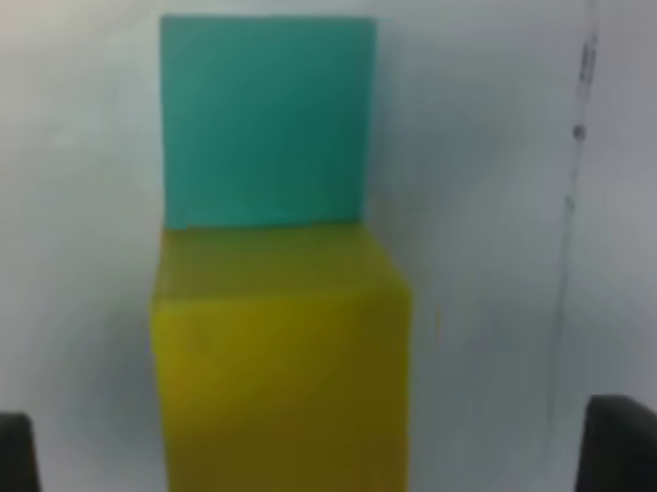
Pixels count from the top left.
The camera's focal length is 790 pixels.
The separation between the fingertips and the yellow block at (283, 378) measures 13 mm.
